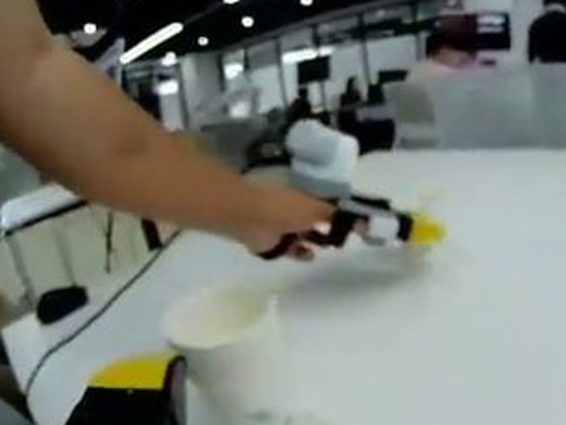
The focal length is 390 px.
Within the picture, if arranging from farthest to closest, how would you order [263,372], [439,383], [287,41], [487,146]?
[287,41], [487,146], [439,383], [263,372]

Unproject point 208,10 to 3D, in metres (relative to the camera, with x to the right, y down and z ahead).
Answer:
(-1.221, -2.839, 5.073)

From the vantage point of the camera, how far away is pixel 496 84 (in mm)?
987

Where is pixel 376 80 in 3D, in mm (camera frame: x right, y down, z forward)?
(1242, -1833, 5098)

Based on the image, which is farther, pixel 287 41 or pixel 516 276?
pixel 287 41

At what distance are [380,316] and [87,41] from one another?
604.8 cm

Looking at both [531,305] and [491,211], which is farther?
[491,211]

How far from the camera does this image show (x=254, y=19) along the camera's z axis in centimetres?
526.6

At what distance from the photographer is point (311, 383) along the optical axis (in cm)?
31.1

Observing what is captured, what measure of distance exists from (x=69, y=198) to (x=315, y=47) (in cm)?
529.1

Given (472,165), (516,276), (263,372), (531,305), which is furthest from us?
(472,165)

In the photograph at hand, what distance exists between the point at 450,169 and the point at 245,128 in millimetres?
4892

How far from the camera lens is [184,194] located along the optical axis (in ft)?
1.12

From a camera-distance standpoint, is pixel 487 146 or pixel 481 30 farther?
pixel 481 30

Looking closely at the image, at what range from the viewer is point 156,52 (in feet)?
17.95

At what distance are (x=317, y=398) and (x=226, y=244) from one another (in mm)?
433

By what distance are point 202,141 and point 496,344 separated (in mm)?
5595

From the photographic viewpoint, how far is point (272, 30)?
5.29 meters

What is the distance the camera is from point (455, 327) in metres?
0.33

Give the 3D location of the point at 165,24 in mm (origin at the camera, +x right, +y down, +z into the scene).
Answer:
(-1921, -2737, 5298)

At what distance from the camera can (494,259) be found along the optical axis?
16.93 inches

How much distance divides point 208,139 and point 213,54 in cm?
125.9

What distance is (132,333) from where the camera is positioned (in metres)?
0.45
